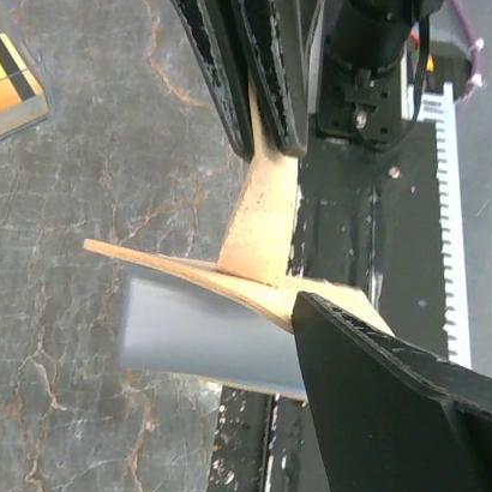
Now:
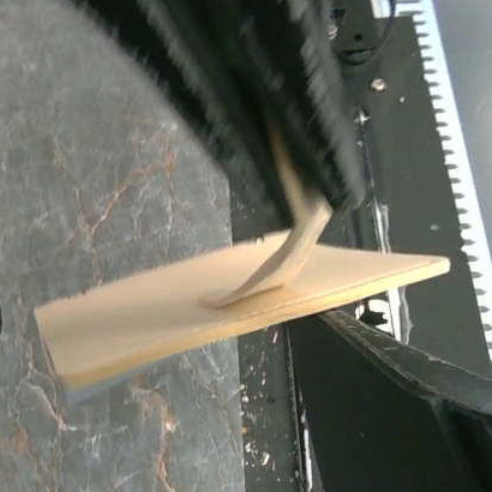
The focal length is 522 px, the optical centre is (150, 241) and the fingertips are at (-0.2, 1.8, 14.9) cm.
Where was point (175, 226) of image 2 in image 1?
[192, 255]
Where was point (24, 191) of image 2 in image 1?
[69, 199]
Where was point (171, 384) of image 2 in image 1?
[158, 389]
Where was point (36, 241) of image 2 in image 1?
[69, 243]
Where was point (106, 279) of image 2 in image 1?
[122, 286]
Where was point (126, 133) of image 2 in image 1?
[167, 170]
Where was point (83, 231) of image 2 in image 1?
[111, 242]
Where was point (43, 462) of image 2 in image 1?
[30, 432]
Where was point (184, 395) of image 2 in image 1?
[168, 401]
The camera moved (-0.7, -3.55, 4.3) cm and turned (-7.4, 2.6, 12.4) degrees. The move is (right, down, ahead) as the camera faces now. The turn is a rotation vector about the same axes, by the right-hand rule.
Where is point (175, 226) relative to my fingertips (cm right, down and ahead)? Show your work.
Match in image 1: (192, 255)
Lens distortion: small
With the camera's turn undone = (192, 255) rotated by (7.4, -2.6, -12.4) degrees = (163, 181)
Shift in y = 181 − 226 = -45 px
Pixels from centre = 181 − 241 = -60 px
Depth = (focal length × move down − pixels from centre × move ahead) / shift = (522 × (-3.55) − (-60) × 4.3) / (-45) = (-1853.1 − (-258)) / (-45) = -1595.1 / (-45) = 35.4 cm
Right of the camera = (x − centre x) × depth / focal length = (175 − 150) × 35.4 / 522 = 1.7 cm
Down from the camera = (y − centre y) × depth / focal length = (226 − 241) × 35.4 / 522 = -1.0 cm
Offset = (right, down, depth) − fingertips = (1.7, -1.0, 35.4) − (-0.2, 1.8, 14.9) = (1.9, -2.8, 20.5) cm
Is that point where the fingertips would close? no
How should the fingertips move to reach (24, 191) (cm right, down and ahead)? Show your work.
Match in image 1: (69, 199)
Lens distortion: small
With the camera's turn undone = (69, 199) rotated by (7.4, -2.6, -12.4) degrees = (28, 152)
Shift in y = 152 − 191 = -39 px
Pixels from centre = 152 − 241 = -89 px
Depth = (focal length × move down − pixels from centre × move ahead) / shift = (522 × (-3.55) − (-89) × 4.3) / (-39) = (-1853.1 − (-382.7)) / (-39) = -1470.4 / (-39) = 37.7 cm
Right of the camera = (x − centre x) × depth / focal length = (24 − 150) × 37.7 / 522 = -9.1 cm
Down from the camera = (y − centre y) × depth / focal length = (191 − 241) × 37.7 / 522 = -3.6 cm
Offset = (right, down, depth) − fingertips = (-9.1, -3.6, 37.7) − (-0.2, 1.8, 14.9) = (-8.9, -5.4, 22.8) cm
Is that point where the fingertips would close? no
